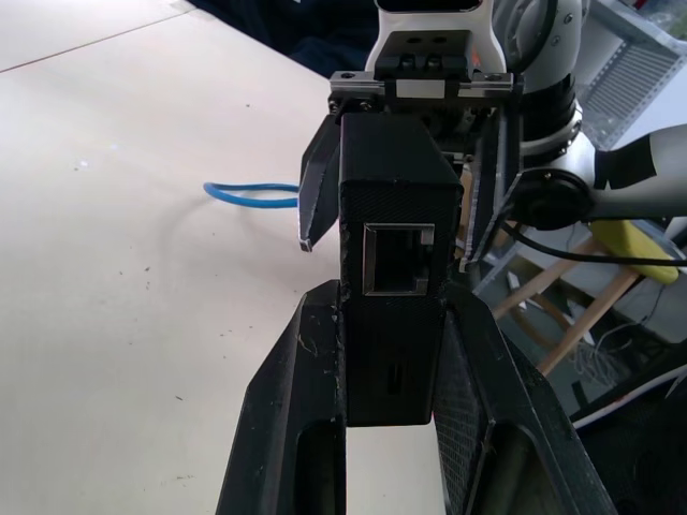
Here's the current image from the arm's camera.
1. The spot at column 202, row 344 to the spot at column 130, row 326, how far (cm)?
3.7 centimetres
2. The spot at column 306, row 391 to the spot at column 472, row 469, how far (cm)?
2.8 centimetres
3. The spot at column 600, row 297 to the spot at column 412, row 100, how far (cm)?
136.7 centimetres
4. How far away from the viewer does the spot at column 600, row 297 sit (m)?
1.282 metres
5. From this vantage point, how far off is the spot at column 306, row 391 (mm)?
63 millimetres
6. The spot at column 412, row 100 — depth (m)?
0.161 metres
